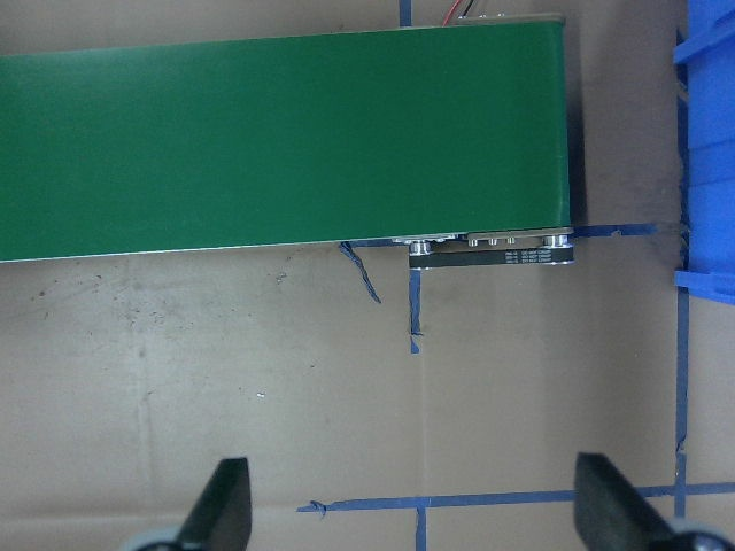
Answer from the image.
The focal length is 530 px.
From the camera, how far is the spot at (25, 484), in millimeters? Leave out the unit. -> 484
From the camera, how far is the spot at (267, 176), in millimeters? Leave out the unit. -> 393
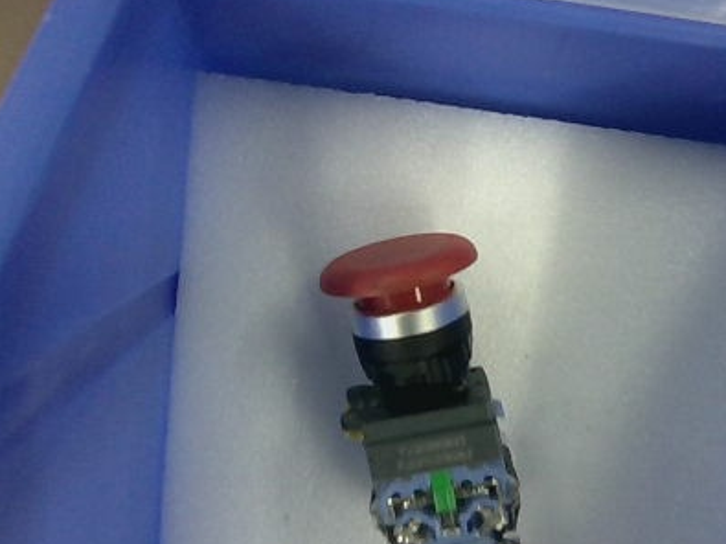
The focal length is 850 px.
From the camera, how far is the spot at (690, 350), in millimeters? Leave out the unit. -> 230
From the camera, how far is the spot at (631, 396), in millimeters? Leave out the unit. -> 233
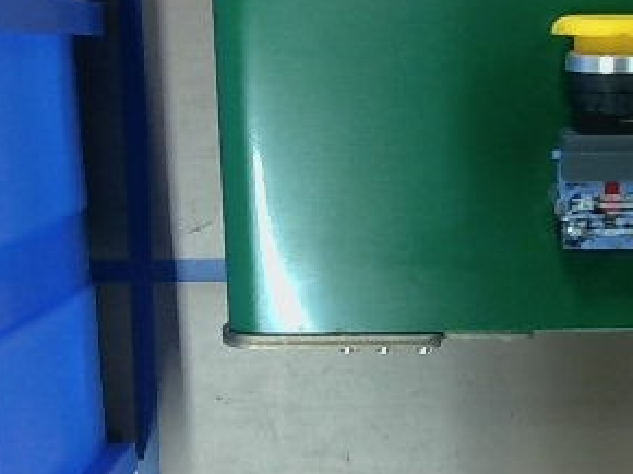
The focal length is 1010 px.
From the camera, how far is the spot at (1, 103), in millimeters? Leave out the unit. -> 355
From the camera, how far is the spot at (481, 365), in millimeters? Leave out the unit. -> 441
